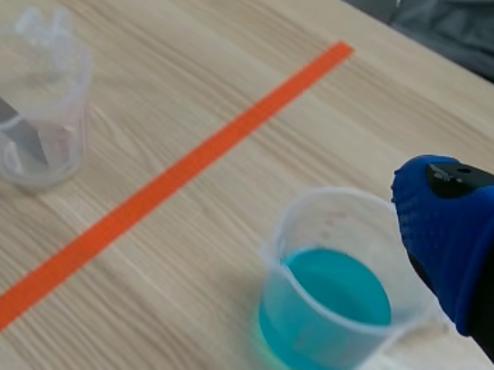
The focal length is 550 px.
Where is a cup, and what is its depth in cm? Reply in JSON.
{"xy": [342, 290], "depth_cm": 34.4}
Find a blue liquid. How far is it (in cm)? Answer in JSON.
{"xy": [307, 341], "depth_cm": 30.4}
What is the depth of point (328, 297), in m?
0.34
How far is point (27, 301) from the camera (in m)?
0.35
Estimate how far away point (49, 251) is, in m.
0.38
